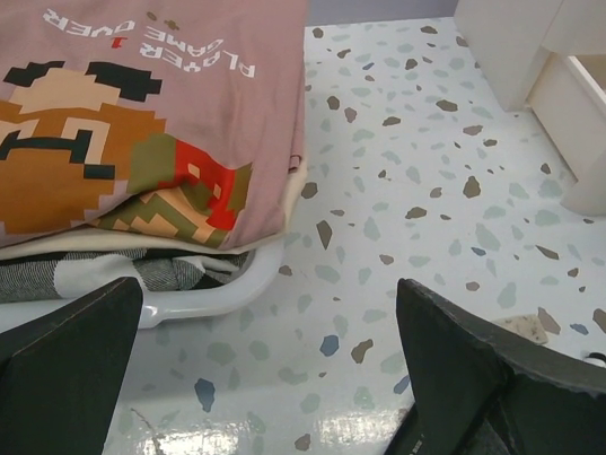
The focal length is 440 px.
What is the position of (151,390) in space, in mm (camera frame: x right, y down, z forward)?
(-100, 107, 289)

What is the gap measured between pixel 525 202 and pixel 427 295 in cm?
29.4

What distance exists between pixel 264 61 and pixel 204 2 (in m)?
0.085

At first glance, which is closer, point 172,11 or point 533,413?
point 533,413

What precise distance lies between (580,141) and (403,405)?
0.851 feet

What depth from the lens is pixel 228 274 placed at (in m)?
0.228

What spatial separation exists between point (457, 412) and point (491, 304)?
9.75 inches

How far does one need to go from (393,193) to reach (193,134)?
0.201 m

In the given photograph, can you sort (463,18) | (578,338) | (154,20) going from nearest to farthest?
(154,20)
(578,338)
(463,18)

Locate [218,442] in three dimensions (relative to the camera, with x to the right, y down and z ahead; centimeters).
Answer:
(-5.3, 13.3, 27.2)

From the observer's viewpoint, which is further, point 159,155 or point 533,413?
point 159,155

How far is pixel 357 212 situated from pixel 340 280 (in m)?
0.064

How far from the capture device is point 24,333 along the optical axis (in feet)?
0.309

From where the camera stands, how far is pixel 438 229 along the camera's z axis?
0.358m

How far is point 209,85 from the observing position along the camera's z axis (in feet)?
0.851

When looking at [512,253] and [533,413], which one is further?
[512,253]

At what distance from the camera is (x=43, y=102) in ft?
0.721

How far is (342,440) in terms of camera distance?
0.274 m

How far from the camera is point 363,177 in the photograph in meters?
0.387

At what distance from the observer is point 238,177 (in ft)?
0.789

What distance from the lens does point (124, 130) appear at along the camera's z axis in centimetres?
21.7

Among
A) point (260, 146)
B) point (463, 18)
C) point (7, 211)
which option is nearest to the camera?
point (7, 211)

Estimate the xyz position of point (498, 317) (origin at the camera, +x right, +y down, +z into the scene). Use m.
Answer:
(0.140, 0.064, 0.318)
